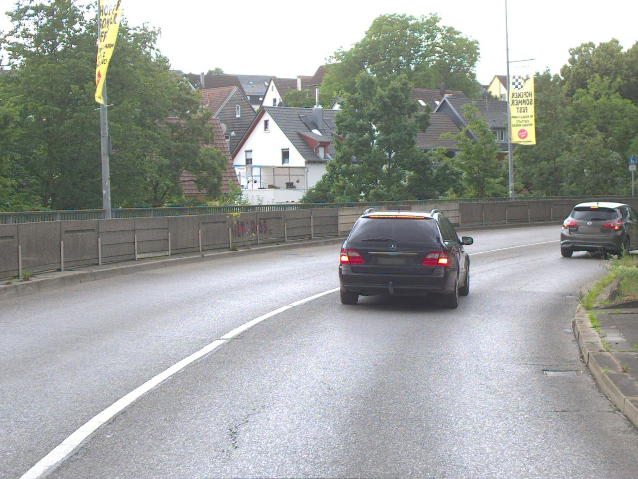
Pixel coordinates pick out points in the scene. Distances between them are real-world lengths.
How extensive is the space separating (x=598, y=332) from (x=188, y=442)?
323 inches

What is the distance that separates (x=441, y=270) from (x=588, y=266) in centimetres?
1459

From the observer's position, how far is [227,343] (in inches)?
597

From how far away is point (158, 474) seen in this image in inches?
313

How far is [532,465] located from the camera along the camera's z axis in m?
8.49

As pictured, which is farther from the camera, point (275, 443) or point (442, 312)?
point (442, 312)

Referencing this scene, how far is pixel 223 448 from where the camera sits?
28.9 ft

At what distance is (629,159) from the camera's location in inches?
3030

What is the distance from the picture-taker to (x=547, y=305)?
22333 mm

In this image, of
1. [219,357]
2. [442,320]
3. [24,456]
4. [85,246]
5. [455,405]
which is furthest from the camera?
[85,246]

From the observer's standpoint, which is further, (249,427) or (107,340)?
(107,340)

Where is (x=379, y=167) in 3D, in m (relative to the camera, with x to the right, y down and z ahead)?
(2.80, -3.27, 62.88)

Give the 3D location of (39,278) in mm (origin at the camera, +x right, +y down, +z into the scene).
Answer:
(-4492, 619, 21903)

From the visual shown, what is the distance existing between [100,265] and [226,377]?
14452 millimetres

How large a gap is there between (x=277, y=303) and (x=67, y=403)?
1047 centimetres

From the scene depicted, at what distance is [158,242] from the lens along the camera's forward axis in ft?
96.2

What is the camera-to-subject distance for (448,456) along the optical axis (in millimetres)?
8605

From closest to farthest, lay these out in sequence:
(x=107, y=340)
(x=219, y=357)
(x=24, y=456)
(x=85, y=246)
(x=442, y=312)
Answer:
(x=24, y=456)
(x=219, y=357)
(x=107, y=340)
(x=442, y=312)
(x=85, y=246)

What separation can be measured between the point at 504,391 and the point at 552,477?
12.4ft

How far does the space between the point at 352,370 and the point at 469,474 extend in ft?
16.9

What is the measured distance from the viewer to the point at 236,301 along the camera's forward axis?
2122 centimetres

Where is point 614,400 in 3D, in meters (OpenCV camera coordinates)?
(2.46, 1.33, 11.43)

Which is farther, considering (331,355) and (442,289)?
(442,289)
